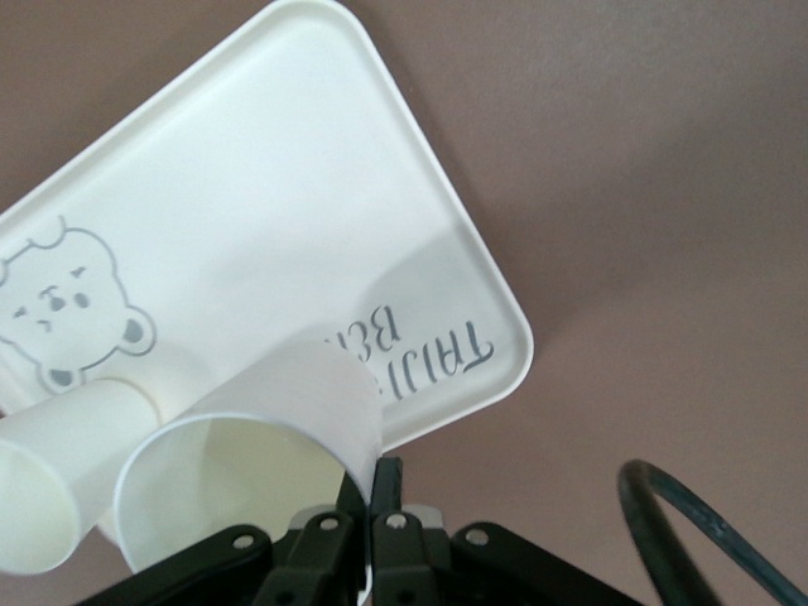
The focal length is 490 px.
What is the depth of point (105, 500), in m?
0.244
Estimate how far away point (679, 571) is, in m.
0.077
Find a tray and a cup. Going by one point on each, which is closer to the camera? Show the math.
Tray: at (273, 205), depth: about 25.5 cm
Cup: at (66, 447), depth: about 22.9 cm
Depths: 22.9 < 25.5
Closer: cup
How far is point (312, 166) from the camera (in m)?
0.247
